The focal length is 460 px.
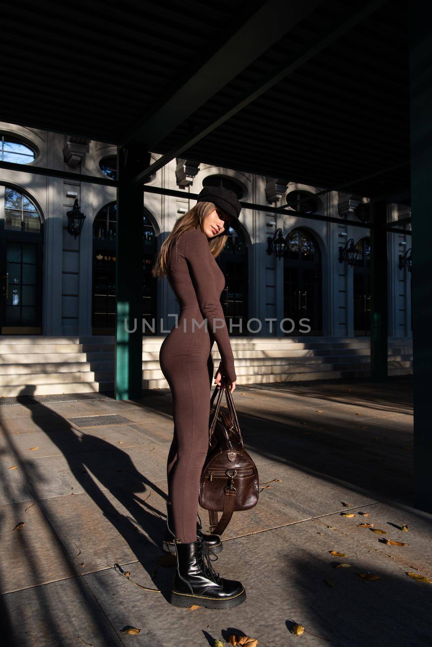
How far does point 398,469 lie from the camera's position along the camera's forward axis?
4.30 meters

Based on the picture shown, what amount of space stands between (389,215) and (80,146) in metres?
14.5

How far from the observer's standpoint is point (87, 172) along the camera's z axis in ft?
46.6

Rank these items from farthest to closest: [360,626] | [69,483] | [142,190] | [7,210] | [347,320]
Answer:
[347,320] → [7,210] → [142,190] → [69,483] → [360,626]

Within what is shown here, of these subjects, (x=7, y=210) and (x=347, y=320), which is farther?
(x=347, y=320)

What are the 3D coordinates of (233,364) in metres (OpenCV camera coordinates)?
(0.08, 0.20, 2.24)

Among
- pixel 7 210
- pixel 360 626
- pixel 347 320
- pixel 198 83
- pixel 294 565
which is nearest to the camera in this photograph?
pixel 360 626

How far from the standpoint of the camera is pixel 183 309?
90.9 inches

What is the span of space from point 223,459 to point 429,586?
1200 mm

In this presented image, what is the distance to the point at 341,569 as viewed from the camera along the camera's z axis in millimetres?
2477

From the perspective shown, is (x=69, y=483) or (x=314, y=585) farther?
(x=69, y=483)

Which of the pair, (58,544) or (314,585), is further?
(58,544)

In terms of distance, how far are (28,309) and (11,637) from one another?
42.4 ft

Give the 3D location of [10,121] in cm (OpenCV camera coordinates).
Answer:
(-326, -320, 731)

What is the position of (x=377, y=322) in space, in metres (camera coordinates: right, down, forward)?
(3.81, -0.03, 10.89)

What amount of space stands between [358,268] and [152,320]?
9744mm

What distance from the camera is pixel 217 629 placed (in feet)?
6.46

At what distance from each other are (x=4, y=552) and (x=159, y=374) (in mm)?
7467

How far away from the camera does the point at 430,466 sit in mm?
3291

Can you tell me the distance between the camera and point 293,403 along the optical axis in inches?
316

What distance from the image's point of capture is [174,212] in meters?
15.5

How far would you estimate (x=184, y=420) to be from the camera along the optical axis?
88.9 inches

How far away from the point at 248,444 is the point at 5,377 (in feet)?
17.5
